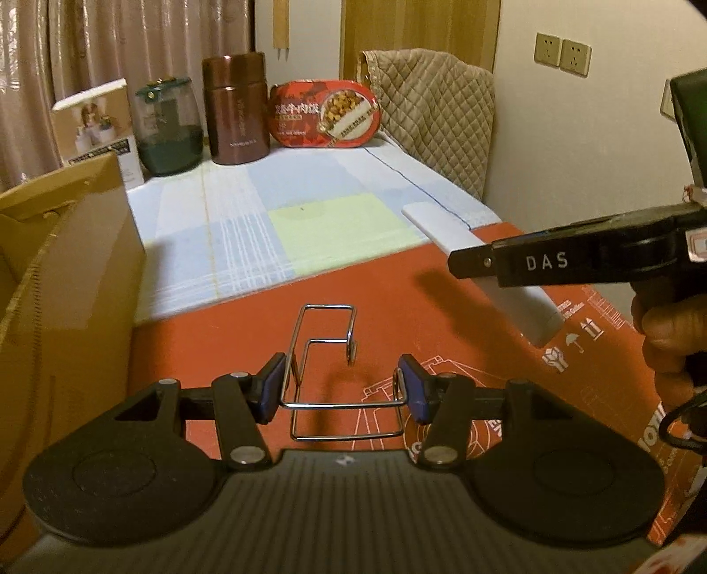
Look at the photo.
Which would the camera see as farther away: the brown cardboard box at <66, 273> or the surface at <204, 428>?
The surface at <204, 428>

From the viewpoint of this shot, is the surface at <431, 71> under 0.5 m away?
No

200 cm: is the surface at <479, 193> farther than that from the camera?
No

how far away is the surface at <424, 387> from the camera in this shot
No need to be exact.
Approx. 11 cm

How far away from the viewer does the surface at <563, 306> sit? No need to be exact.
Approx. 29 cm

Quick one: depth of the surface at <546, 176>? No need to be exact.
Approx. 76 cm

